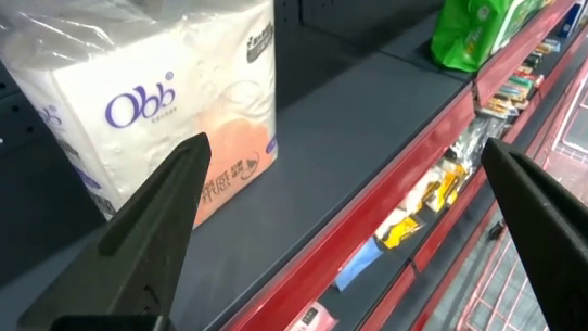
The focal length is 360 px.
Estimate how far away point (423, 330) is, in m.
1.115
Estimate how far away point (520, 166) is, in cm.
11.0
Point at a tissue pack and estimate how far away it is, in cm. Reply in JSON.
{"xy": [140, 61], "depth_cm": 19.2}
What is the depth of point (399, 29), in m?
0.589
